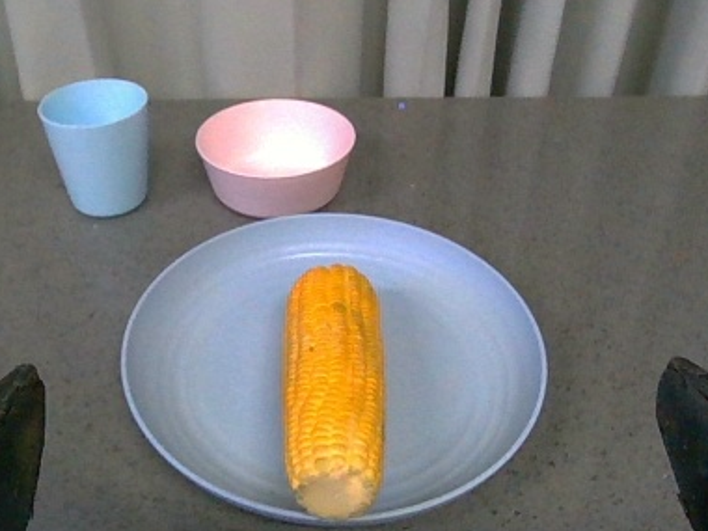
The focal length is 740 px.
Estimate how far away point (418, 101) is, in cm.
71.9
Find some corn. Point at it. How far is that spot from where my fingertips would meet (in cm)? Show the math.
Where the fingertips would meet: pixel (345, 382), depth ≈ 10.0 cm
Corn: pixel (334, 356), depth ≈ 34.5 cm
Ahead = object depth - fingertip depth = 34.5 - 10.0 = 24.5 cm
Right of the fingertips ≈ 1.4 cm
Down from the fingertips ≈ 4.3 cm
Distance = √(ahead² + right² + down²) = √(24.5² + 1.4² + 4.3²) = 24.9 cm
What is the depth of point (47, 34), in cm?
68.6
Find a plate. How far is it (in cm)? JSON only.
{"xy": [202, 347], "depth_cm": 42.6}
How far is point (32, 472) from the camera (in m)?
0.09
